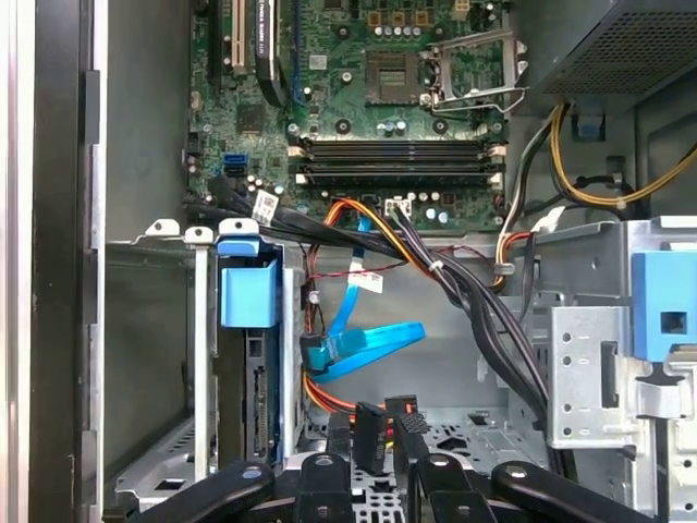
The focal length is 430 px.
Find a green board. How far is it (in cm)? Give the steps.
Position in the image: (233, 120)
Endpoints: (191, 117), (501, 117)
Apparent span = 501 - 191 = 310 px
Physical span ≈ 24.0 cm
Distance from the camera = focal length * physical span / apparent span = 430 * 24.0 / 310 = 33.3 cm
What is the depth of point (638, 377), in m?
0.183
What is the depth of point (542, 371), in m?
0.228
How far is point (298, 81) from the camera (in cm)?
32.9
